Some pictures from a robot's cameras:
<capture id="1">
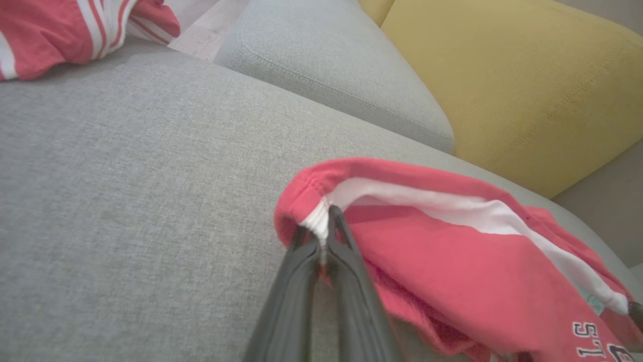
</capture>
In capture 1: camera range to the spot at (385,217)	129 millimetres
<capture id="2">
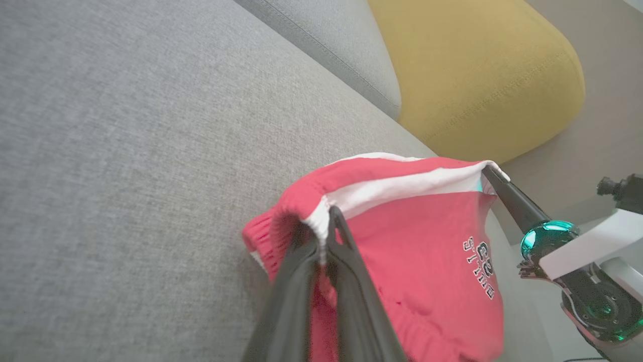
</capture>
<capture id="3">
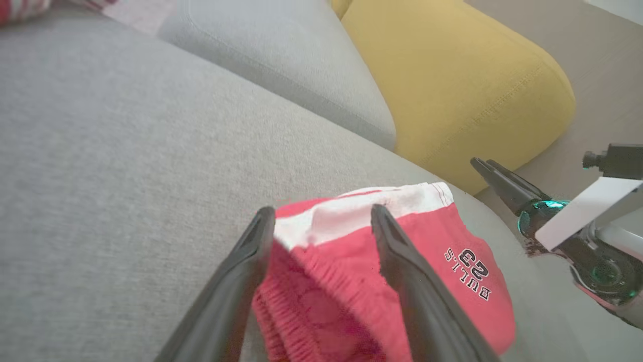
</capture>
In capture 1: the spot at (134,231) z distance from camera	112 millimetres
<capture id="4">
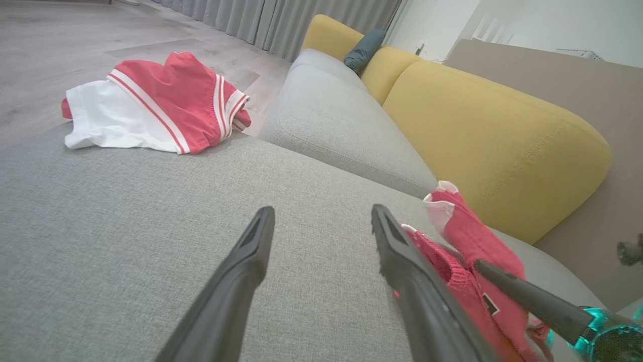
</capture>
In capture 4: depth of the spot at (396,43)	2702 millimetres
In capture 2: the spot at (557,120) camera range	568 millimetres
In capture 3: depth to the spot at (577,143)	618 millimetres
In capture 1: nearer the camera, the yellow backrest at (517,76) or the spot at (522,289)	The spot at (522,289)
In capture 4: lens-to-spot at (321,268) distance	248 millimetres
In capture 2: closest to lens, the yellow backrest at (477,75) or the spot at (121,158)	The spot at (121,158)
